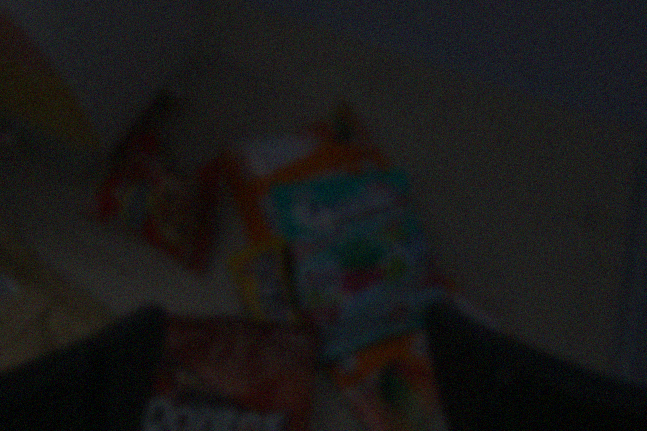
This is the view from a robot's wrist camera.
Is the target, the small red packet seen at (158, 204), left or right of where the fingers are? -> Left.
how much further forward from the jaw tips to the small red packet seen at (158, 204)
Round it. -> 0.22 meters.
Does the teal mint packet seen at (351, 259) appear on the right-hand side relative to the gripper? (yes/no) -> Yes.
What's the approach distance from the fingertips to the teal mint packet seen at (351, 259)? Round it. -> 0.16 meters.
